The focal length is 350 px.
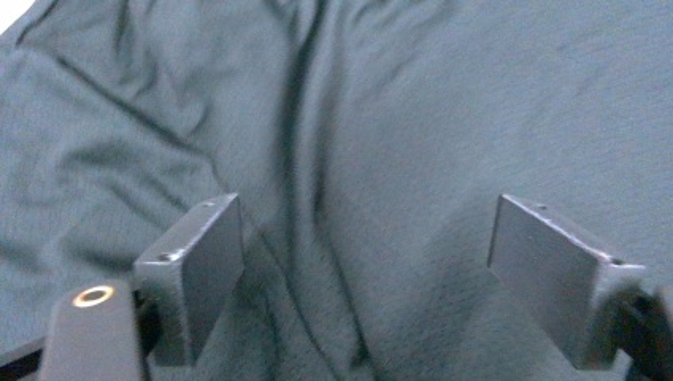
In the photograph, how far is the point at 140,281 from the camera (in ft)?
0.218

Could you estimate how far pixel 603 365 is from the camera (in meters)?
0.070

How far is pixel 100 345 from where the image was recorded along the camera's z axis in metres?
0.052

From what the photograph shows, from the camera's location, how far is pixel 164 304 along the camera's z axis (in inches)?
2.67

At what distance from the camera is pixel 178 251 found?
0.227ft

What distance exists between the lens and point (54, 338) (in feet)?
0.173

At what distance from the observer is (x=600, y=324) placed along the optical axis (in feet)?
0.223

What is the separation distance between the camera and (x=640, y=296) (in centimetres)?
6.6
